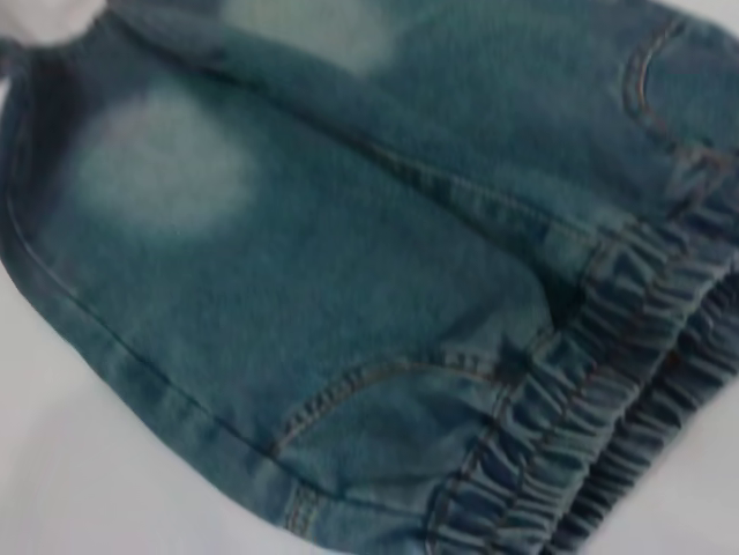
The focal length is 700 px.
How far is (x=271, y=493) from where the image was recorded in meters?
0.299

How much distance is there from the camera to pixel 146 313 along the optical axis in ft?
1.210

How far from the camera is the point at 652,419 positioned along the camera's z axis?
265 mm

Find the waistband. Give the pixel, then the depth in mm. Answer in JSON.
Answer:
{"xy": [601, 439], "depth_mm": 264}

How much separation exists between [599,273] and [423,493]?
0.116 meters

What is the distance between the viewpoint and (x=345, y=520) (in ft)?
0.921

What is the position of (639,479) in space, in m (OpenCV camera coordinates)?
(0.095, 0.073, 0.257)

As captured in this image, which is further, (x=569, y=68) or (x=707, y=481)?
(x=569, y=68)

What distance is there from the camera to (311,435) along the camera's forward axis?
0.306 meters

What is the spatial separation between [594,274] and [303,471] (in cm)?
14.8

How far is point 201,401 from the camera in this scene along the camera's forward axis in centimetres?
33.2

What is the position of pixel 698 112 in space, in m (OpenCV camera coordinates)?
(0.150, -0.078, 0.331)

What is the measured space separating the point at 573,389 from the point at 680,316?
0.052 metres

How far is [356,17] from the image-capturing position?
0.442 metres

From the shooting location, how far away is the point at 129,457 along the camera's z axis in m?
0.330

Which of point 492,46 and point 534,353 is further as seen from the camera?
point 492,46

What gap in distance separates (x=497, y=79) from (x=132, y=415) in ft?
0.841
